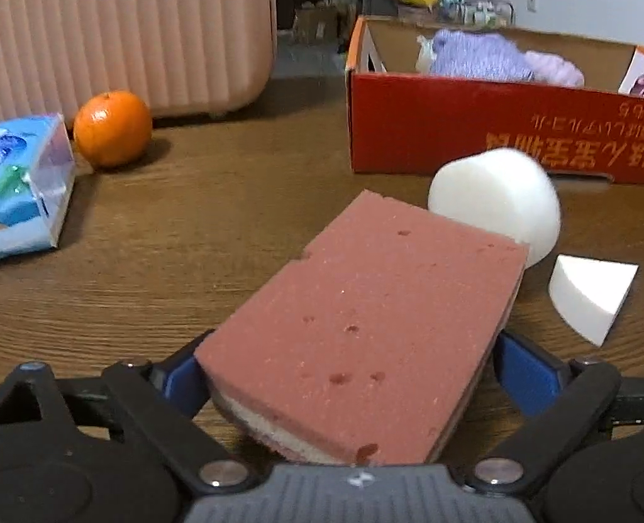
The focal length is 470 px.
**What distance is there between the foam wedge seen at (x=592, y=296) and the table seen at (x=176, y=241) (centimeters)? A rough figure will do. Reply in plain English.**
A string stretched from the foam wedge seen at (x=592, y=296) to the table seen at (x=176, y=241) would measure 21 centimeters.

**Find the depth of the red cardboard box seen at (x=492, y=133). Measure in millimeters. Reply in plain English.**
The camera is separated from the red cardboard box seen at (x=492, y=133) by 277 millimeters.

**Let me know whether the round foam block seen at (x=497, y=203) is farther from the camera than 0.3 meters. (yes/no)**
No.

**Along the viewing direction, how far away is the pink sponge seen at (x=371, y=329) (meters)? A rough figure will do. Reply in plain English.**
The camera is separated from the pink sponge seen at (x=371, y=329) by 0.13 meters.

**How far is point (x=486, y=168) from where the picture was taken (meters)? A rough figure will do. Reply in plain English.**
The distance from the camera to point (x=486, y=168) is 0.19 meters.

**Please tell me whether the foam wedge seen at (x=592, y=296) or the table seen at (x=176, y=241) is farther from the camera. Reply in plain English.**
Comparing the table seen at (x=176, y=241) and the foam wedge seen at (x=592, y=296), the more distant object is the table.

